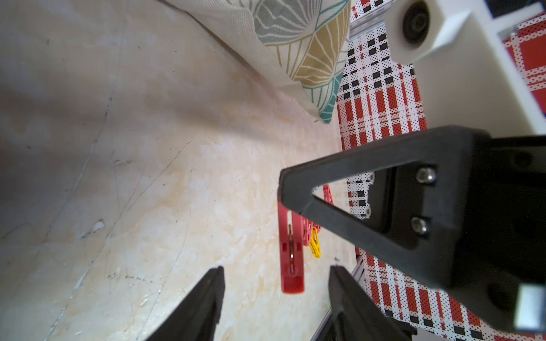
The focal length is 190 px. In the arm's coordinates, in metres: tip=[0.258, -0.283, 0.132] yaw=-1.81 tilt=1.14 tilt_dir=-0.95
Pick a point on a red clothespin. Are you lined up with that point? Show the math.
Red clothespin: pixel (293, 265)
Going straight down, the gripper lands at: (159, 258)
Gap right in the image ≈ 0.018 m
Gap up in the image ≈ 0.002 m
Image right, in the arm's axes = (cos(yaw), sin(yaw)) = (cos(-1.81), sin(-1.81)) = (-0.237, -0.972)
Image up, in the arm's axes = (-sin(yaw), cos(yaw)) = (0.972, -0.237)
Move = gap right · image right + gap up · image up = 0.018 · (-0.237, -0.972) + 0.002 · (0.972, -0.237) = (-0.002, -0.018) m
New position = tip + move = (0.258, -0.283) + (-0.002, -0.018) = (0.256, -0.301) m
Distance to move = √((-0.002)² + (-0.018)²) = 0.018 m
Lined up (within 0.02 m)? 0.018 < 0.02, so yes
